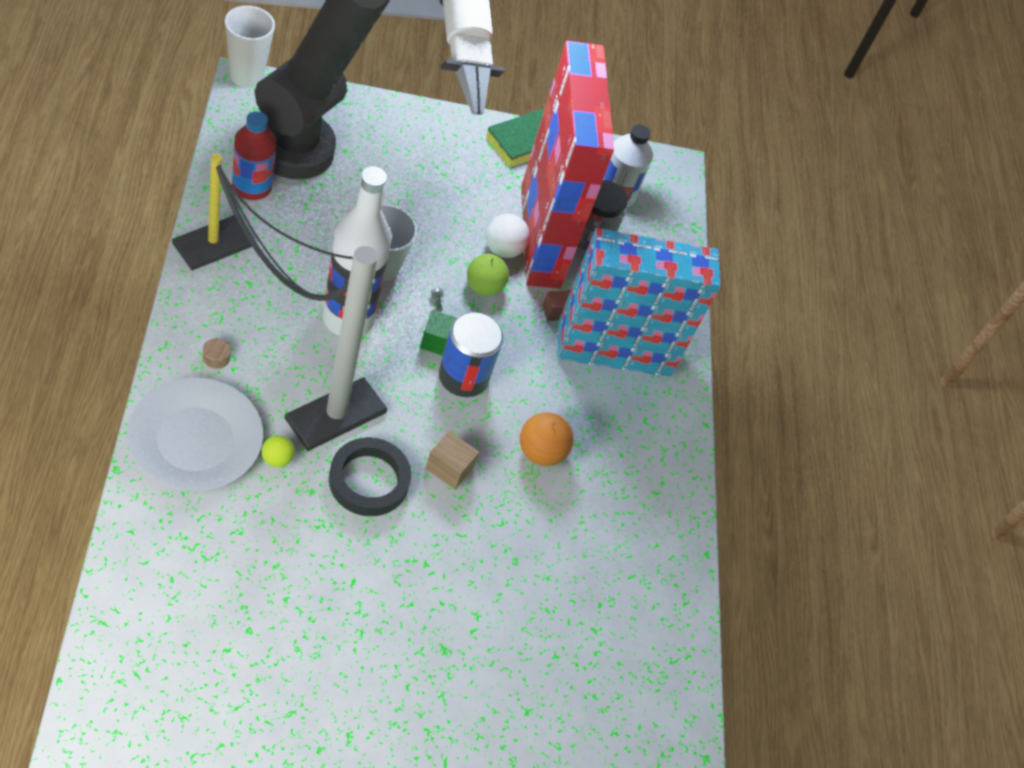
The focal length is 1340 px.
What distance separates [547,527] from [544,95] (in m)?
1.686

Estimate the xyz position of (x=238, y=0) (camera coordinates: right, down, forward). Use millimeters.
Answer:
(-654, -917, 3201)

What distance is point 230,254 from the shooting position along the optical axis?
195.1 cm

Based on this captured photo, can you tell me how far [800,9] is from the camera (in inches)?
143.26

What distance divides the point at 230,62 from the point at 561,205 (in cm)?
61.8

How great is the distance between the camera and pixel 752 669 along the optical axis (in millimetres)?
2500

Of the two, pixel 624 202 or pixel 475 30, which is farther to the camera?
pixel 624 202

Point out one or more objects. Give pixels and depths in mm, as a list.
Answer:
- cylinder [216,353]: 1830 mm
- ball [507,235]: 2010 mm

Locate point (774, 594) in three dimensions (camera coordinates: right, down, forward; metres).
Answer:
(0.510, 0.409, 2.600)

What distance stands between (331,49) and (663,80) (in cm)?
167.7

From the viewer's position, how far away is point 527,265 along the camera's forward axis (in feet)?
6.701

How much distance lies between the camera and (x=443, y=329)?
1.909 metres

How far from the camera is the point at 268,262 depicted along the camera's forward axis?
180.8cm

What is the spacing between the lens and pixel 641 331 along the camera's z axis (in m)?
1.910

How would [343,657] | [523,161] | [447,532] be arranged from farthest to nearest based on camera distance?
[523,161], [447,532], [343,657]

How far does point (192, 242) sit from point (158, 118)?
1126 millimetres

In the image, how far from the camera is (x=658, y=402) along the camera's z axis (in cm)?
196.9

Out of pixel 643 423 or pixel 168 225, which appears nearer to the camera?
pixel 643 423
